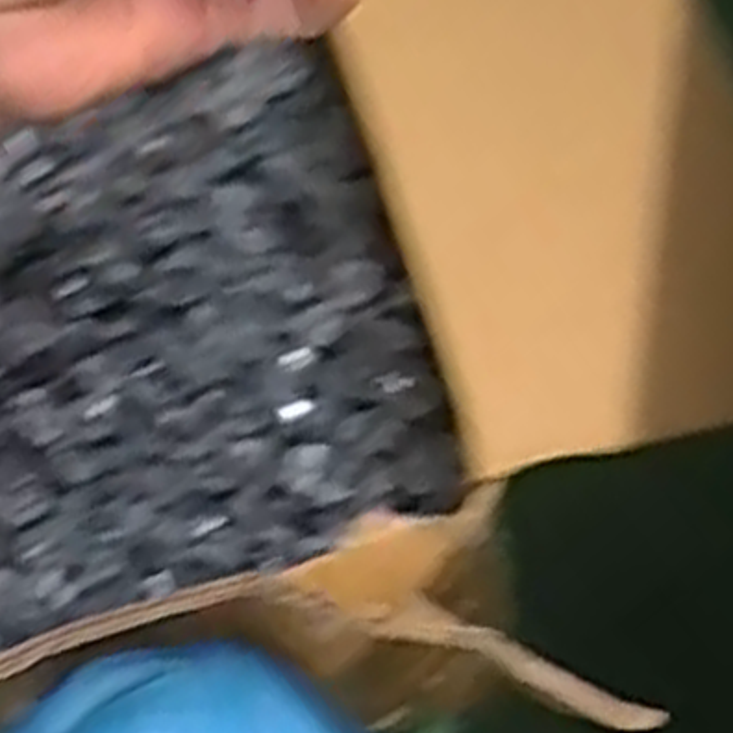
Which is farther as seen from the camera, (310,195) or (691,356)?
(310,195)

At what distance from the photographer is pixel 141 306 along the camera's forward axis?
37.65 inches

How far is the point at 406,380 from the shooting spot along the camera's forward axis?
860mm

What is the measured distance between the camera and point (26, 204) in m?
0.94

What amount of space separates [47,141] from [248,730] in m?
0.53

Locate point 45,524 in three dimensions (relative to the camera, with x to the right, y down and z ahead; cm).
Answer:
(-20.2, 9.9, 92.1)

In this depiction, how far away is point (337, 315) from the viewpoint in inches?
34.76

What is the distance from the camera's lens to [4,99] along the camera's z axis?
1.054 ft

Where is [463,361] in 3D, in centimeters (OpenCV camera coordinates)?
(4.4, -0.1, 68.2)

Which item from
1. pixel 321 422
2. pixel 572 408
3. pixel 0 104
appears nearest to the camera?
pixel 0 104

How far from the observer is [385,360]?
2.850ft

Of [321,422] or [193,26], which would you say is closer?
[193,26]

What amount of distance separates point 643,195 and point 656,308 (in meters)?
0.06

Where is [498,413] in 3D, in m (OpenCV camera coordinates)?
(0.059, 0.022, 0.671)

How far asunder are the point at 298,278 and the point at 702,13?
564 millimetres

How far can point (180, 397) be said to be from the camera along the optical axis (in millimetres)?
926

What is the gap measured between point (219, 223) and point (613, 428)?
0.32 m

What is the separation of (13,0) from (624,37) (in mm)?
507

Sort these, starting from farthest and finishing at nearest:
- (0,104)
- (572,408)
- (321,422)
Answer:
(321,422)
(572,408)
(0,104)

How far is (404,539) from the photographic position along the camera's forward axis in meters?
0.67

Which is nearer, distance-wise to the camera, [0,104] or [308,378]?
[0,104]

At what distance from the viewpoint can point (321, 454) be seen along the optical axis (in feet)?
2.89

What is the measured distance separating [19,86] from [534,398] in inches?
15.46
